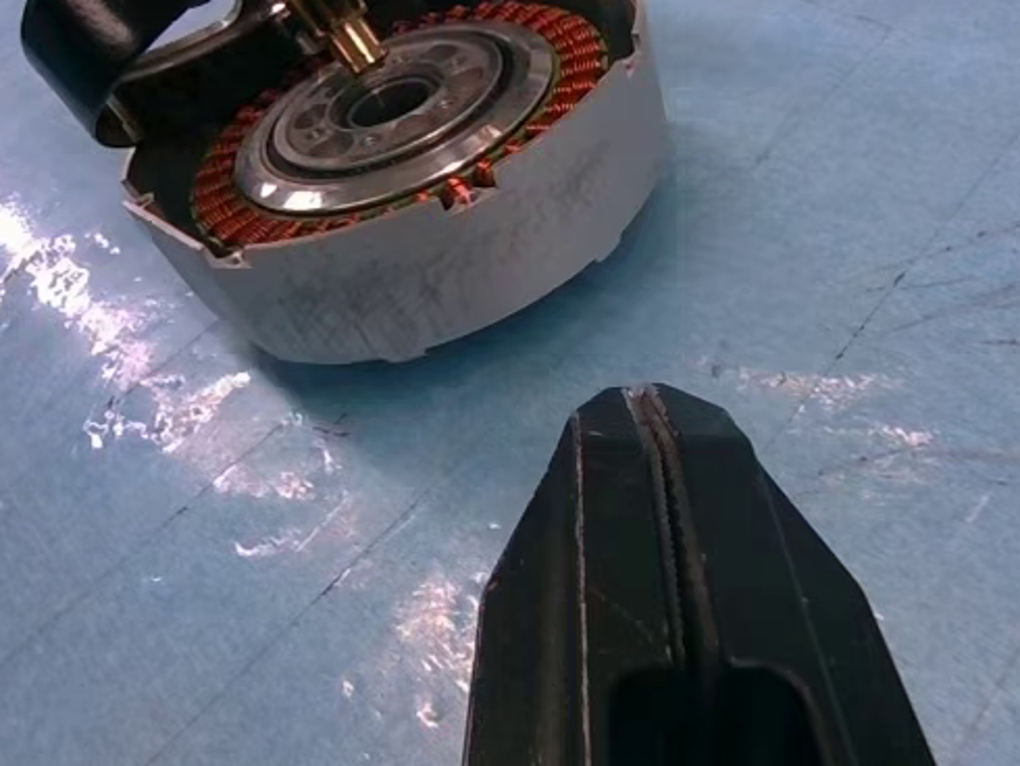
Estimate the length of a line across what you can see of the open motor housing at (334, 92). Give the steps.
Real span ≈ 9.9 cm
Edge pixels: (55, 92), (660, 92)
Span in pixels = 660 − 55 = 605 px
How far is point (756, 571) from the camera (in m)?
0.066
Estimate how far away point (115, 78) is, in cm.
12.2
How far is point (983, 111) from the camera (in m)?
0.150
